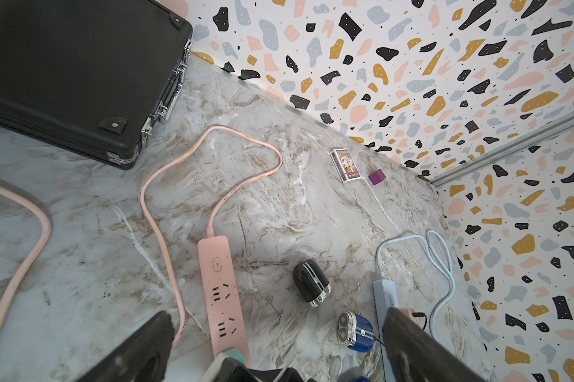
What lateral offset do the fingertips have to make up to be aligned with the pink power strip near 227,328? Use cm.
left 6.7
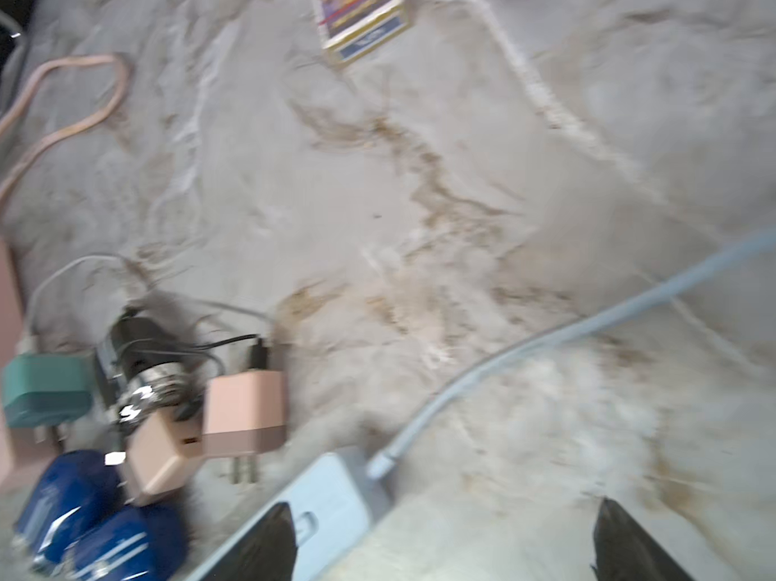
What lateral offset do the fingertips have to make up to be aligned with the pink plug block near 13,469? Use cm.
left 32.2
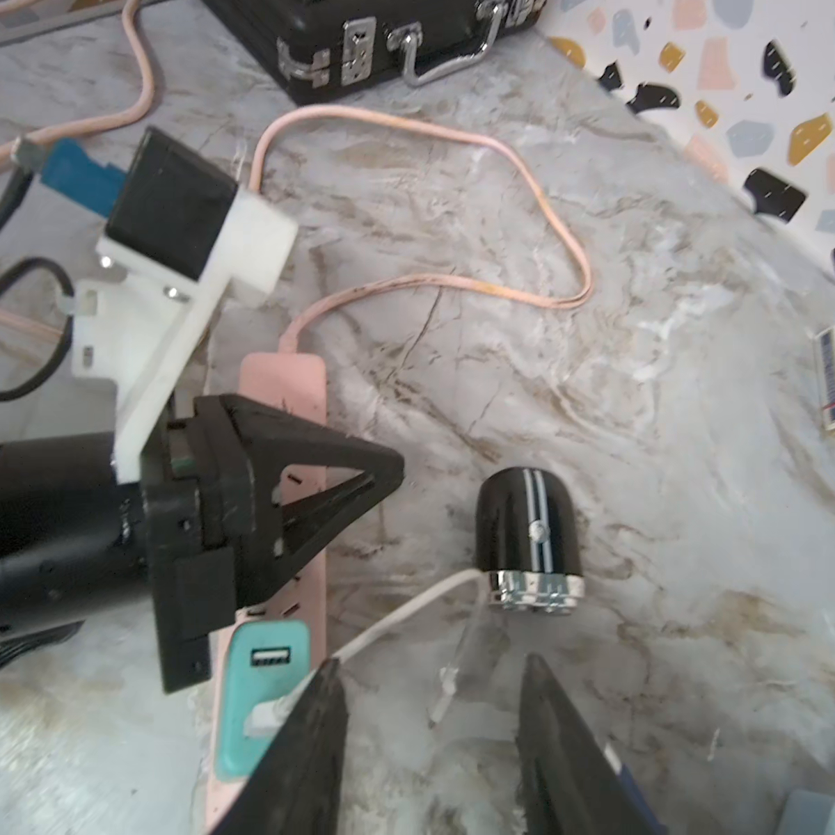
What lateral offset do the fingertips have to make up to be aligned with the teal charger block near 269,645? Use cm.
left 6.1
